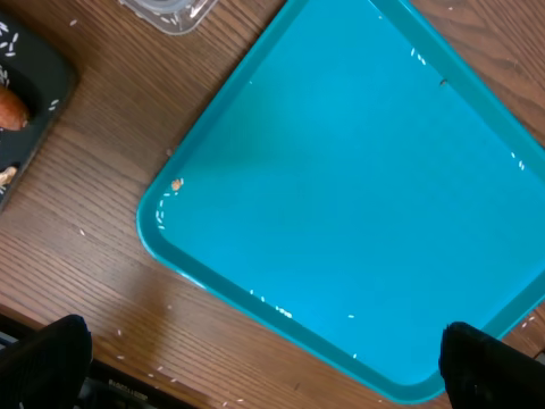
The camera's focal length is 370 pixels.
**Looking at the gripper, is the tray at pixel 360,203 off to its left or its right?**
Right

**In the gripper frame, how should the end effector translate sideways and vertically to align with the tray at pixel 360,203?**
9.0 centimeters right, 8.4 centimeters down

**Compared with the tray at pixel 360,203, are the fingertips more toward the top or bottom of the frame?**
Bottom

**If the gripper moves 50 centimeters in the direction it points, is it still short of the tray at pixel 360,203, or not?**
No

